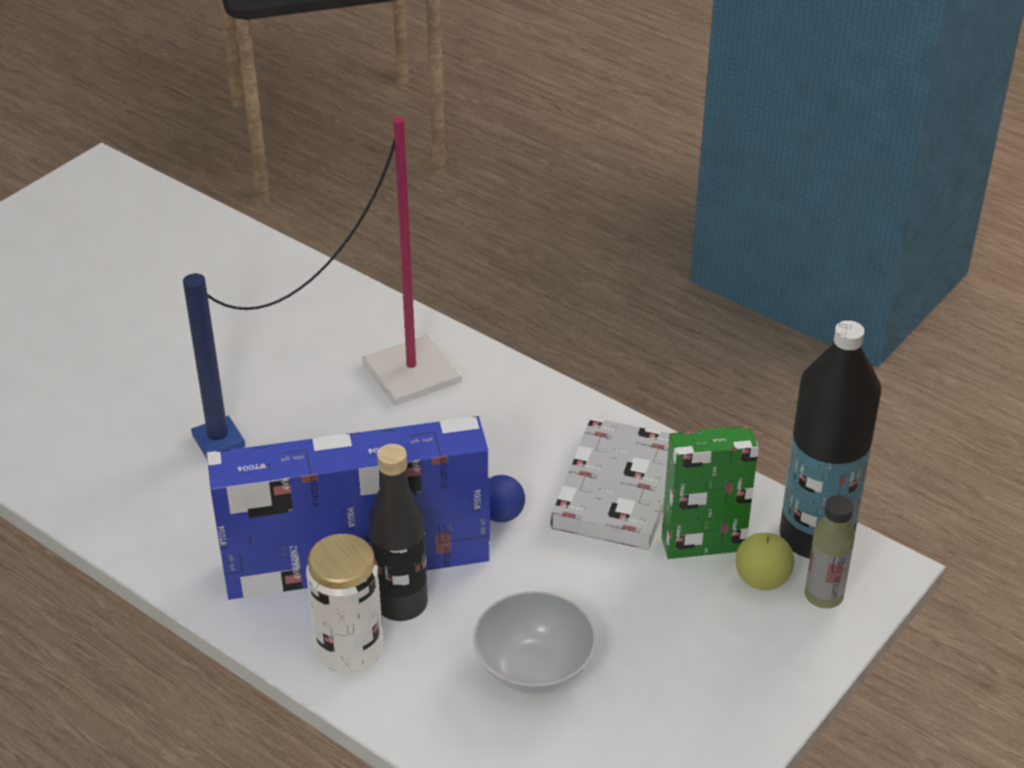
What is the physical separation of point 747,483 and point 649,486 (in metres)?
0.157

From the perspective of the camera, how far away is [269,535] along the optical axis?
1.933 m

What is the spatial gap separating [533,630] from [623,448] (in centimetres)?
29.9

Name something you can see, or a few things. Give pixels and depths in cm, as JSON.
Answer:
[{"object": "ball", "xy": [505, 498], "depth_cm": 204.1}, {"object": "book", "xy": [614, 485], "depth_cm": 208.9}]

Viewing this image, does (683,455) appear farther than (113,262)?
No

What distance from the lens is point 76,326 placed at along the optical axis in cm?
235.5

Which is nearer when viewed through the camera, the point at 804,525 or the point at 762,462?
the point at 804,525

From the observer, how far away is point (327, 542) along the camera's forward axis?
1849mm

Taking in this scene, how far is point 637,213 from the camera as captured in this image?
3642 millimetres

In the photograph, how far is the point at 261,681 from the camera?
191.0 cm

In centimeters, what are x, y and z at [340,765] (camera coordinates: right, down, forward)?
(-25.5, 56.6, 259.8)

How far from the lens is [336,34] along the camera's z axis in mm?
4190

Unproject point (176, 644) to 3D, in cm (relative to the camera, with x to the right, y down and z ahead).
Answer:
(-53.2, 41.3, 277.3)

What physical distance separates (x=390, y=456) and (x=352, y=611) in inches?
6.62

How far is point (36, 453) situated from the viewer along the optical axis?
85.40 inches

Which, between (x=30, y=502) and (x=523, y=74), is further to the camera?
(x=523, y=74)

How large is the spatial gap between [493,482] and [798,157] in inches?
51.25

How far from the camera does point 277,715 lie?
266.8 cm
